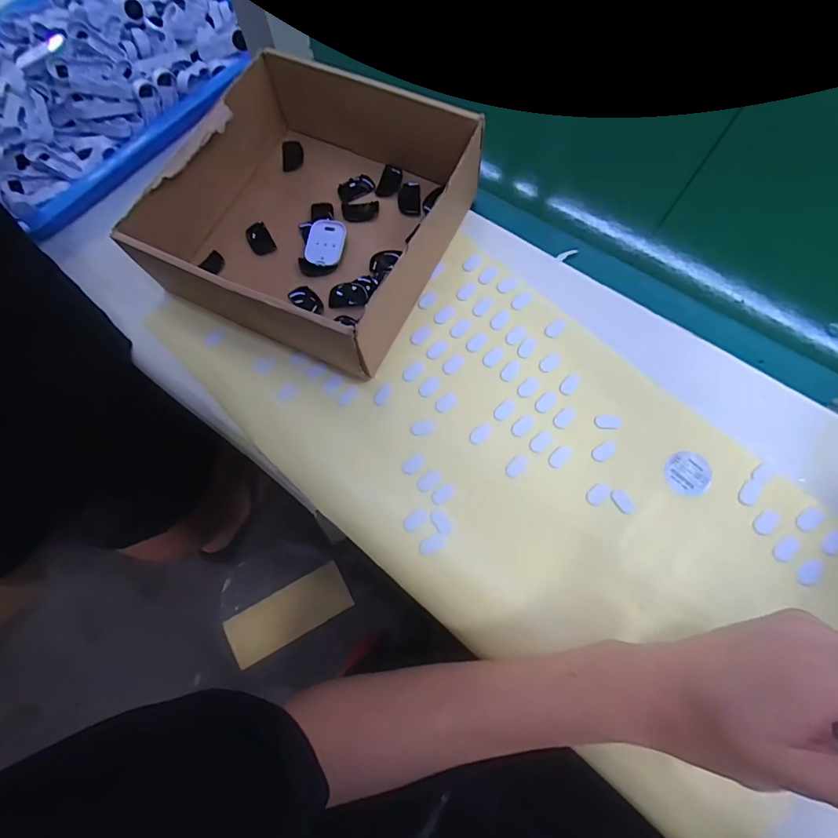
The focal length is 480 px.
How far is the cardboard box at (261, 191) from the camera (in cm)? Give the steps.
Opposite edges: (184, 146), (440, 261)
Physical size: about 21.5 cm
Size in the image = sqrt((440 - 184)^2 + (261 - 146)^2) = 281 px
Distance from the camera = focal length * physical size / size in the image = 480 * 21.5 / 281 = 36.7 cm
